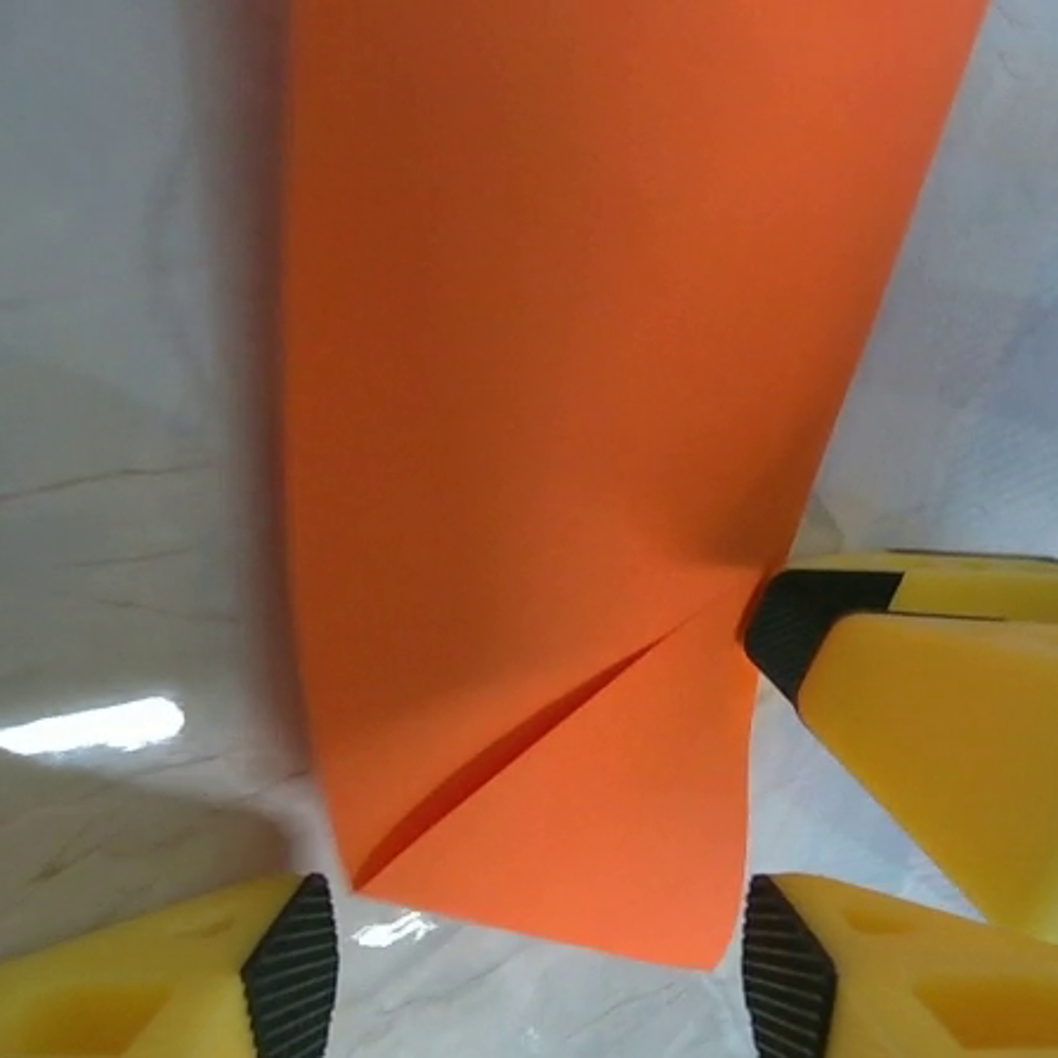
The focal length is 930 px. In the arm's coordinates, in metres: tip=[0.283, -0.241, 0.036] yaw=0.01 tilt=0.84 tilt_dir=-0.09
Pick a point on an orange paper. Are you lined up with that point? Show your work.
Orange paper: at (598, 230)
Where the gripper would land, going straight down: (409, 826)
Gap right in the picture ≈ 0.027 m
Gap up in the picture ≈ 0.061 m
Picture right, in the arm's axes = (cos(yaw), sin(yaw)) = (cos(0.01), sin(0.01)) = (1.000, 0.010)
Picture up, in the arm's axes = (-sin(yaw), cos(yaw)) = (-0.010, 1.000)
Move = gap right × picture right + gap up × picture up = 0.027 × (1.000, 0.010) + 0.061 × (-0.010, 1.000) = (0.026, 0.061) m
New position = tip + move = (0.283, -0.241) + (0.026, 0.061) = (0.309, -0.180) m
Distance to move = √(0.026² + 0.061²) = 0.066 m
Lined up (within 0.02 m)? 0.066 ≥ 0.02, so no
